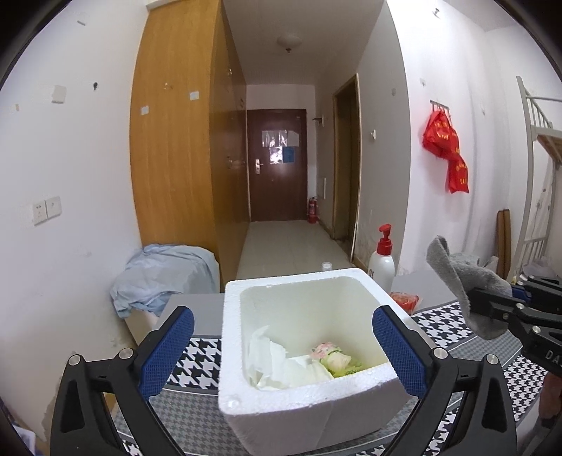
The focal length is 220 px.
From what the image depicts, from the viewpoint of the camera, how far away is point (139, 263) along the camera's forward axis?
1142mm

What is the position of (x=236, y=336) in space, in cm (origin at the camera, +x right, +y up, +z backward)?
(-4.0, -7.9, -16.9)

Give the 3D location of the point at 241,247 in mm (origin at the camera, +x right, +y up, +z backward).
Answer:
(-504, -46, -2584)

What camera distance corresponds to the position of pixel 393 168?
4.491 ft

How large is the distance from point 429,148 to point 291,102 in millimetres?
2929

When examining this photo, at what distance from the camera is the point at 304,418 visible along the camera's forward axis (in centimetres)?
11.3

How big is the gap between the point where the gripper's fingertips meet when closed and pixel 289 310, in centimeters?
14.5

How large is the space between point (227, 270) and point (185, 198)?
0.663 m

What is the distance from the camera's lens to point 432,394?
0.044 meters

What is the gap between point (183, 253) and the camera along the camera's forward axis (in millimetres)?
1254

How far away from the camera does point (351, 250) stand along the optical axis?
225.0 cm

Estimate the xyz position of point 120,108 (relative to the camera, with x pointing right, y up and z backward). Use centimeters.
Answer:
(-102.0, 85.3, -85.8)

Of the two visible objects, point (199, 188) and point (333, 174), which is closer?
point (199, 188)

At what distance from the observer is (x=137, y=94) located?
3.072ft

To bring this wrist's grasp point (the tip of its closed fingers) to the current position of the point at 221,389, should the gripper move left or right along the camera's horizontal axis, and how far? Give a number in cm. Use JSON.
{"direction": "left", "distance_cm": 4.1}

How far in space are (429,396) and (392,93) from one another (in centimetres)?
176.9

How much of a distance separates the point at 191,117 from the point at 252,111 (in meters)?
2.640

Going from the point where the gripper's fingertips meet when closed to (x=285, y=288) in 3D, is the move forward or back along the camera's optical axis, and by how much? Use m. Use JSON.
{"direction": "forward", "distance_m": 0.126}

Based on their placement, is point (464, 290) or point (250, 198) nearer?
point (464, 290)

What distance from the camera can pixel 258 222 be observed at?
12.730 ft

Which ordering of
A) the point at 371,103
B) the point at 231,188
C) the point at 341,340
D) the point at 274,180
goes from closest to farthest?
1. the point at 341,340
2. the point at 371,103
3. the point at 231,188
4. the point at 274,180

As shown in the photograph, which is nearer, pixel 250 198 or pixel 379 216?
pixel 379 216

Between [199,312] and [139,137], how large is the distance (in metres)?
1.291

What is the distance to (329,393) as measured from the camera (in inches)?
4.50

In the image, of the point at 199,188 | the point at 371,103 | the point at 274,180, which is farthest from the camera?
the point at 274,180

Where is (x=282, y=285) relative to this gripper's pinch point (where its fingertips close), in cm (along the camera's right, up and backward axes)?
(0.0, -1.4, -12.5)

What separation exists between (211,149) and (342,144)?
1.884m
